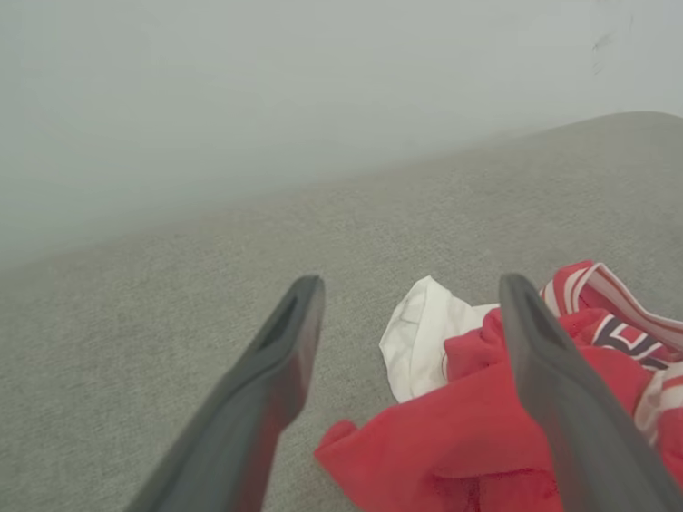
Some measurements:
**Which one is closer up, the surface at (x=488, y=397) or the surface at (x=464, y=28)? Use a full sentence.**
Of the surface at (x=488, y=397) and the surface at (x=464, y=28), nearest the camera position is the surface at (x=488, y=397).

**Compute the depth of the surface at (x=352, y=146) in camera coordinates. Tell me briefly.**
The surface at (x=352, y=146) sits 60.0 cm from the camera.

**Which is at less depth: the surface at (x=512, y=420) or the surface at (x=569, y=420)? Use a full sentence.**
Of the surface at (x=512, y=420) and the surface at (x=569, y=420), the shallower in depth is the surface at (x=569, y=420).

